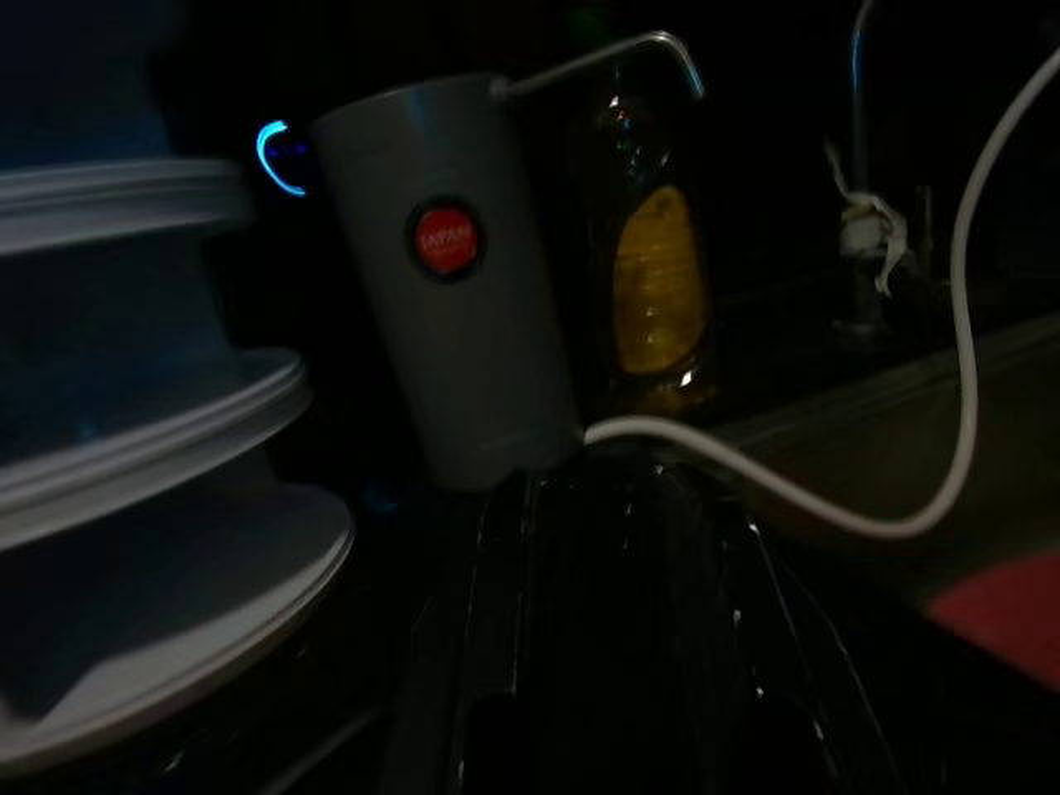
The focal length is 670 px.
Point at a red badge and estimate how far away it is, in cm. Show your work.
Pixel: (448, 274)
Endpoints: (446, 202), (446, 277)
Span in the image = 277 - 202 = 75 px
Physical span: about 4.2 cm
Distance from the camera = focal length * physical span / span in the image = 670 * 4.2 / 75 = 37.5 cm
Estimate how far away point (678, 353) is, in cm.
52.9
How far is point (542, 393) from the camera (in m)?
0.436
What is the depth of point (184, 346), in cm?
42.8
